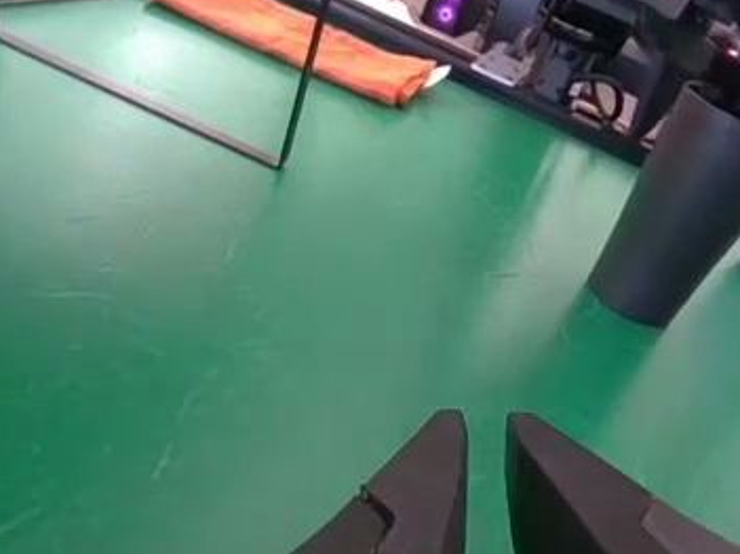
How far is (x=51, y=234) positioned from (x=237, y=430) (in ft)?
0.421

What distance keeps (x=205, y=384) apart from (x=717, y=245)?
0.965 ft

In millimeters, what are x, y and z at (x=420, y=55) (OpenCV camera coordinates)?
(56, -236, 745)

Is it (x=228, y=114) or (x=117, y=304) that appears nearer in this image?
(x=117, y=304)

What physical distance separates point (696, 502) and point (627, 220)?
0.580ft

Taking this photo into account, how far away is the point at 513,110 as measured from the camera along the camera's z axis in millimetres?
694

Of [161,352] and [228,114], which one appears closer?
[161,352]

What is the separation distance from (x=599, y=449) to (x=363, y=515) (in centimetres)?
26.2

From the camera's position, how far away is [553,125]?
2.267ft

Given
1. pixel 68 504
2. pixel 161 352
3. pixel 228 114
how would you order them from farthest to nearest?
pixel 228 114 → pixel 161 352 → pixel 68 504

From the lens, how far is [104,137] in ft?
1.269

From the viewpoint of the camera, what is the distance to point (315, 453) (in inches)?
9.65

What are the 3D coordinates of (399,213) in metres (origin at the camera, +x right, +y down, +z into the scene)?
(0.019, -0.038, 0.425)

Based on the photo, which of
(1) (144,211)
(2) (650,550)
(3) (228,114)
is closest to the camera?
(2) (650,550)

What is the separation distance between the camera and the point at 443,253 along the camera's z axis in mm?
402

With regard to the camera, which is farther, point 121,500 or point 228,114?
point 228,114

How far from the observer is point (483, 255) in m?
0.416

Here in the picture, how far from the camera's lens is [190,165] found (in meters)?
0.393

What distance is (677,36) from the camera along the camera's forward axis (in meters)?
0.384

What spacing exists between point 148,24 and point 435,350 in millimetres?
385

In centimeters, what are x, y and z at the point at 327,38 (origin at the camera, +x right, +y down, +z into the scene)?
(-3.9, -22.7, 67.3)

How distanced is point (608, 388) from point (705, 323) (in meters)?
0.148

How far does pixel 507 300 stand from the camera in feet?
1.256
